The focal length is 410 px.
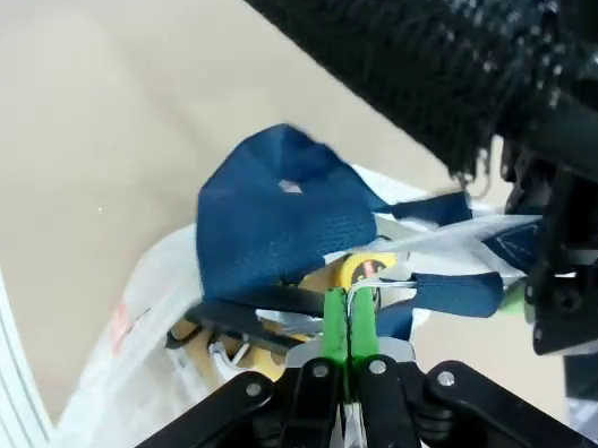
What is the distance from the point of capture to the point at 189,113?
0.37 meters

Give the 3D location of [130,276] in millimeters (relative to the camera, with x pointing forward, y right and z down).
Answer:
(337, -147, 46)

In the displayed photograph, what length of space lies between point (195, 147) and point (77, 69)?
148 mm

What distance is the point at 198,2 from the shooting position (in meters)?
0.39

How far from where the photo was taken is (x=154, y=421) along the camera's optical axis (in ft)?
1.05

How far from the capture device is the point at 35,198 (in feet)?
1.05

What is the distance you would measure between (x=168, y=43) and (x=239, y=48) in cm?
7.4

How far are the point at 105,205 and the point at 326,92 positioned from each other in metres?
0.25

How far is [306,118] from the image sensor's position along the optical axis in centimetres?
40.8

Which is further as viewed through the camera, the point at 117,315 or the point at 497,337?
the point at 497,337

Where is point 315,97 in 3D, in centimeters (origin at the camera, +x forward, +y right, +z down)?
(41.5, 1.7, -13.2)

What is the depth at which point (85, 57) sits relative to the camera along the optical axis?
347 mm

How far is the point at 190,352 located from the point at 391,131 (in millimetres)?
309

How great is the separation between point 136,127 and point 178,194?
0.08m

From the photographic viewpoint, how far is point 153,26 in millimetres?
372

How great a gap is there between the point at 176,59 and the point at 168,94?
40 mm

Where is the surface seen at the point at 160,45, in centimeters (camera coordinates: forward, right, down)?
(37.1, -14.0, -17.9)

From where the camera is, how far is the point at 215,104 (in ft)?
1.25

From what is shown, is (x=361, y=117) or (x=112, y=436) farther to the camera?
(x=361, y=117)

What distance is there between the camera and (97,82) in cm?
34.9
